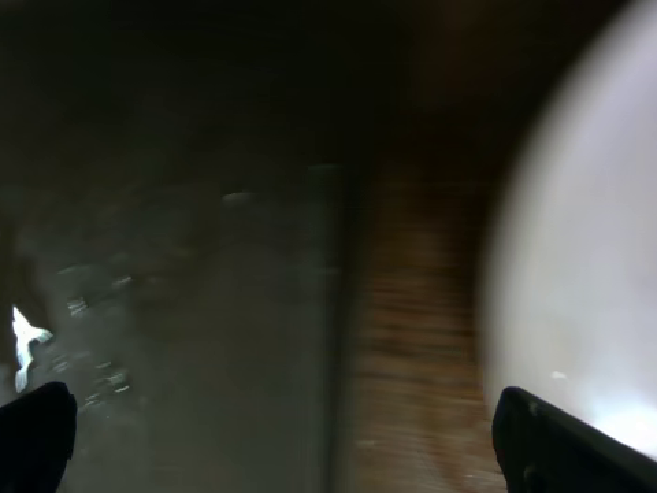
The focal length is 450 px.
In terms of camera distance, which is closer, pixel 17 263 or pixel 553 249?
pixel 553 249

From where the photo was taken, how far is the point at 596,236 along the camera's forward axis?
0.131m

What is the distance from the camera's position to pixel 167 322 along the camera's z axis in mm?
165

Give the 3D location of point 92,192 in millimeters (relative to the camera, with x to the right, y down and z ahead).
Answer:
(-90, -21, 160)

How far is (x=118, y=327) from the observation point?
0.170 meters

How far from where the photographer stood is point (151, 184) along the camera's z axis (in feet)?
0.508

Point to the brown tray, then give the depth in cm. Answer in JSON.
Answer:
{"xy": [123, 206], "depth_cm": 15.9}

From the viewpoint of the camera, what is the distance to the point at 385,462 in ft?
0.523

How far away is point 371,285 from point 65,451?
0.096 m

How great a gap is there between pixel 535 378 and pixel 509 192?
2.25 inches

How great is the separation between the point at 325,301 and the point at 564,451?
8.6 centimetres

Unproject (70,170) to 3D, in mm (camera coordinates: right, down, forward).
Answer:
(-99, -29, 160)

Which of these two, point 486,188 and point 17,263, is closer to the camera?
point 486,188

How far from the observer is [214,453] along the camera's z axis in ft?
0.571

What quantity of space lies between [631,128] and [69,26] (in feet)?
0.590

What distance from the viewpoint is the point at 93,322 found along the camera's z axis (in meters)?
0.172

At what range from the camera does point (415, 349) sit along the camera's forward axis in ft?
0.492
